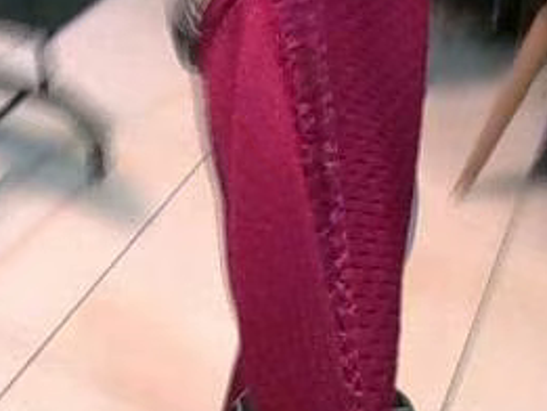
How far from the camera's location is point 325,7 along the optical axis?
0.300 feet

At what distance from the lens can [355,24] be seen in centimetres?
9.2

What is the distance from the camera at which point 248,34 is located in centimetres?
9.3

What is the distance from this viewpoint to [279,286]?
80 millimetres

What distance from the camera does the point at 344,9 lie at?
9.2 cm

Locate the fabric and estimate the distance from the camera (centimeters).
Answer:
(321, 137), 8.4 centimeters

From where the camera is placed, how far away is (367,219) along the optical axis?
81mm

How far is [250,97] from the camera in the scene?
0.09 m

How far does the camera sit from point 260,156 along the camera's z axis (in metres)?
0.09
